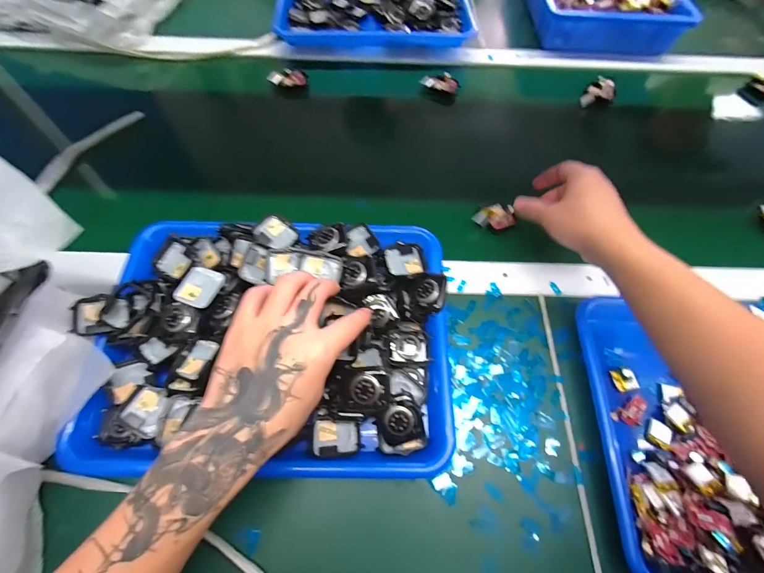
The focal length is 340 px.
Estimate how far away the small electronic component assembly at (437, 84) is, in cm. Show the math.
Endpoints: (421, 79), (458, 88)
Physical span ≈ 6.1 cm
Span in the image = √((458 - 421)² + (88 - 79)²) = 38 px
Distance from the camera = focal length · physical span / span in the image = 340 · 6.1 / 38 = 54.6 cm
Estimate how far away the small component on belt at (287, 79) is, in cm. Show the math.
Endpoints: (266, 78), (307, 78)
Physical span ≈ 6.4 cm
Span in the image = 307 - 266 = 41 px
Distance from the camera = focal length · physical span / span in the image = 340 · 6.4 / 41 = 53.1 cm
